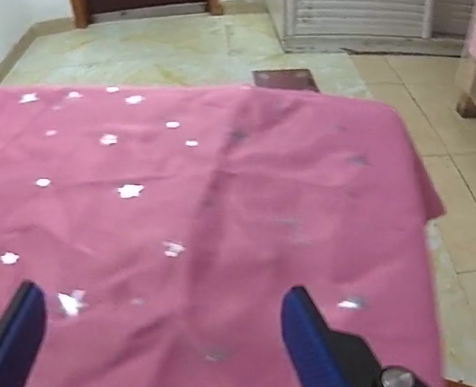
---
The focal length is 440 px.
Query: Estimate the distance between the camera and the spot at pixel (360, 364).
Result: about 8.6 cm
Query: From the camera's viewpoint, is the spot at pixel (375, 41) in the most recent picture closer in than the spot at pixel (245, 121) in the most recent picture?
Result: no
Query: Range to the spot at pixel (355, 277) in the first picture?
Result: about 19.3 cm
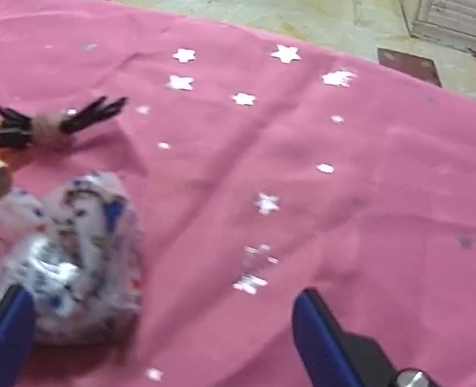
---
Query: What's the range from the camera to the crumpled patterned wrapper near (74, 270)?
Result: about 12.8 cm
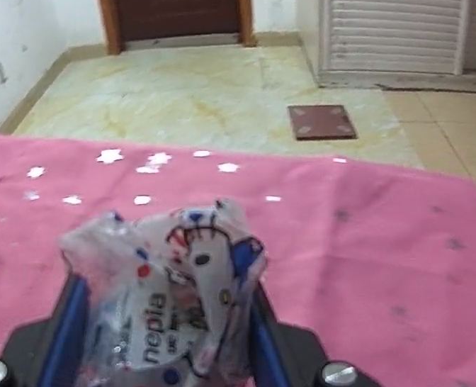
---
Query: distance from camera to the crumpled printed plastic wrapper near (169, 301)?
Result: about 10.2 cm
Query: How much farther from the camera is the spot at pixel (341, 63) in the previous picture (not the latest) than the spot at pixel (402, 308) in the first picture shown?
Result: 7.1 cm
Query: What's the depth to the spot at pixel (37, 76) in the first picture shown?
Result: about 200.9 cm
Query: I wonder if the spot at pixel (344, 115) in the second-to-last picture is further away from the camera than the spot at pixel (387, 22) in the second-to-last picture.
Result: no
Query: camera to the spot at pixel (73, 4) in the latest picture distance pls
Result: about 234.1 cm
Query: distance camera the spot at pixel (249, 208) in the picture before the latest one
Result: about 18.0 cm
